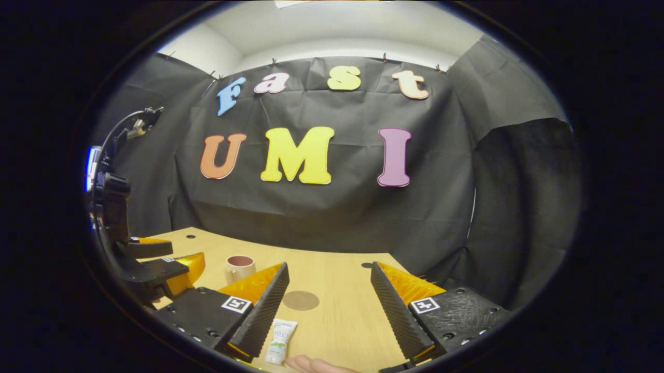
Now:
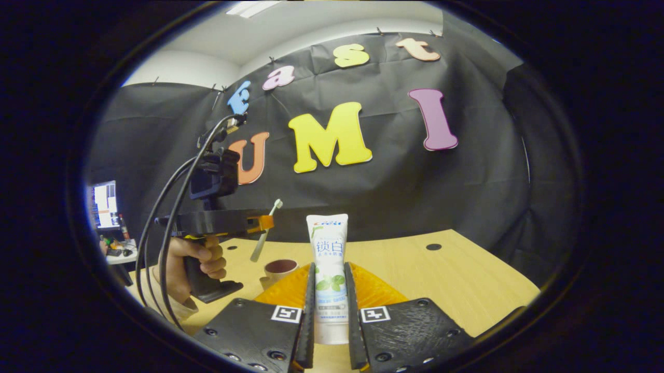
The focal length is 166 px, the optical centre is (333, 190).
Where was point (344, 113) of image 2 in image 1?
[317, 136]
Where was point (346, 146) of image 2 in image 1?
[310, 167]
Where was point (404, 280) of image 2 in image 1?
[336, 287]
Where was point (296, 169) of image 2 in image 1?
[263, 176]
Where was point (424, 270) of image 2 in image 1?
[354, 282]
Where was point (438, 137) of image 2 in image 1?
[392, 175]
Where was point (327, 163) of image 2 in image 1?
[290, 178]
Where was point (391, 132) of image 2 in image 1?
[353, 163]
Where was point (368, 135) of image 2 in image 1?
[331, 161]
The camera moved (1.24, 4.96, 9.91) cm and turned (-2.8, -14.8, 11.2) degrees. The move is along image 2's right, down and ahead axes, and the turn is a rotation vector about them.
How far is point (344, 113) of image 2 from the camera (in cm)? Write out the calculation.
In image 1: (317, 136)
Lens distortion: too large to triangulate
Depth ≈ 66.7 cm
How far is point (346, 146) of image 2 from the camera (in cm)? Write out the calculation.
In image 1: (310, 167)
Lens distortion: too large to triangulate
Depth ≈ 66.4 cm
